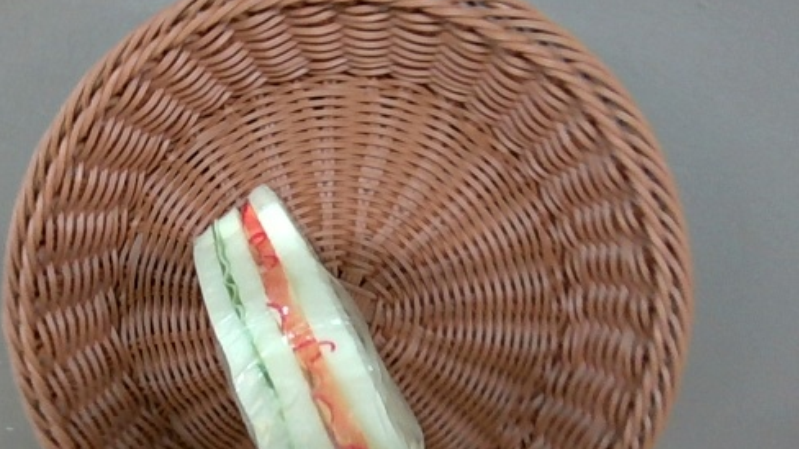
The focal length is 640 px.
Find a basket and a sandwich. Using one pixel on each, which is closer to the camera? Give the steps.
Basket: pixel (516, 200), depth ≈ 29.6 cm
Sandwich: pixel (305, 379), depth ≈ 23.5 cm
Comparison: 23.5 < 29.6
Closer to the camera: sandwich
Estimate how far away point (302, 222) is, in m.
0.298
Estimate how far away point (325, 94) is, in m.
0.290
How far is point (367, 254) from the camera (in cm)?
30.1
